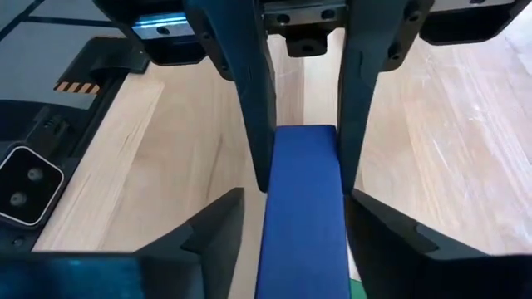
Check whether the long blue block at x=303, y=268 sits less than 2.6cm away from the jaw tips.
no

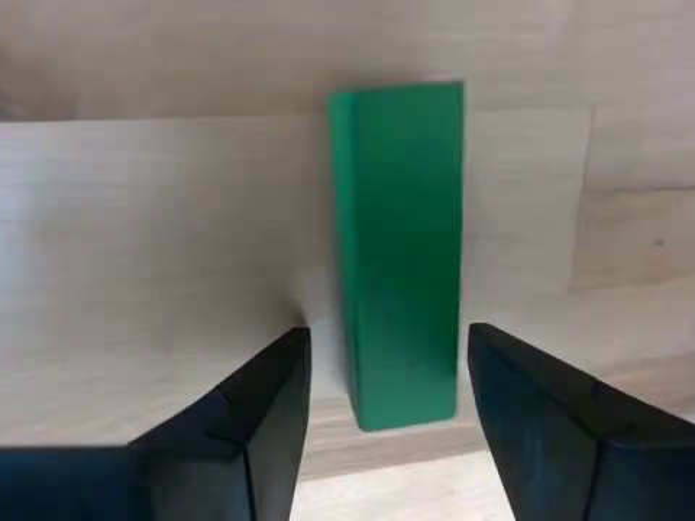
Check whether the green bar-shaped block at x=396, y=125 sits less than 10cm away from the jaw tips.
yes

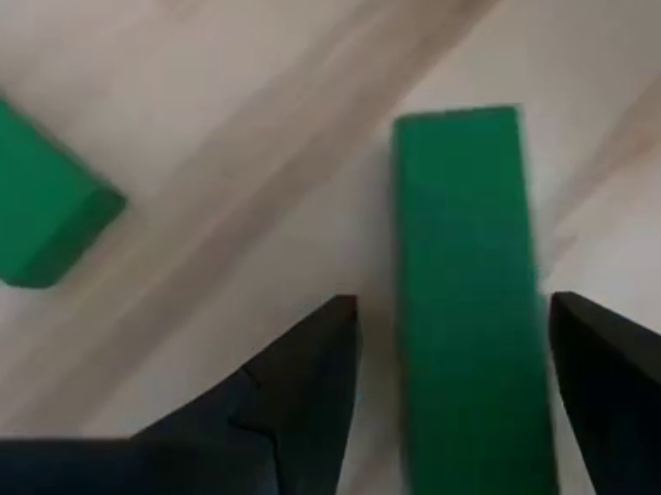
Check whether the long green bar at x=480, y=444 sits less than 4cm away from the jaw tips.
yes

